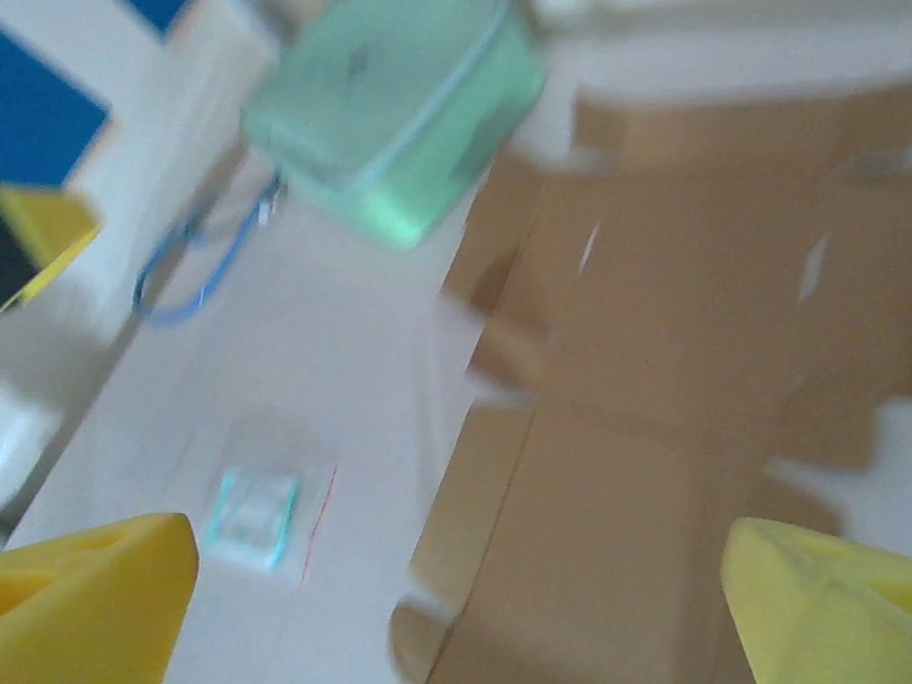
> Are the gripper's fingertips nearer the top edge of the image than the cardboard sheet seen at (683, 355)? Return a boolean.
false
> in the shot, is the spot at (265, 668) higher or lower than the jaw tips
lower
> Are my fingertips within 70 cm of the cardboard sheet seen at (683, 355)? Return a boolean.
true
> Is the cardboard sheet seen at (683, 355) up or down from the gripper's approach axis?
down
